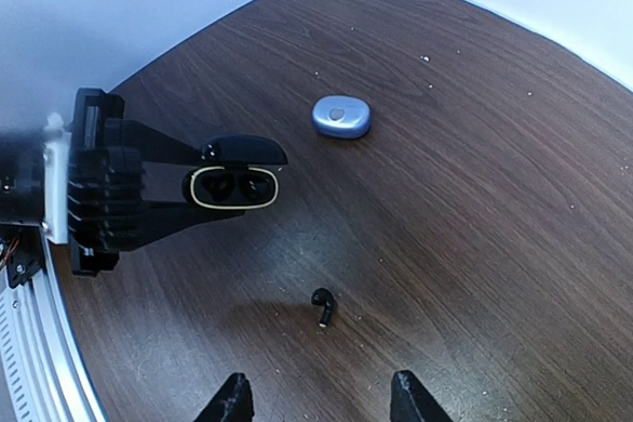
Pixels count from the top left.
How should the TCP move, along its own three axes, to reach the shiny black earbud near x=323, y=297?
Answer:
0.005 metres to the right, 0.107 metres down, 0.173 metres forward.
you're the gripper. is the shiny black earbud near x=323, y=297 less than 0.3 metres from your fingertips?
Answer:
Yes.
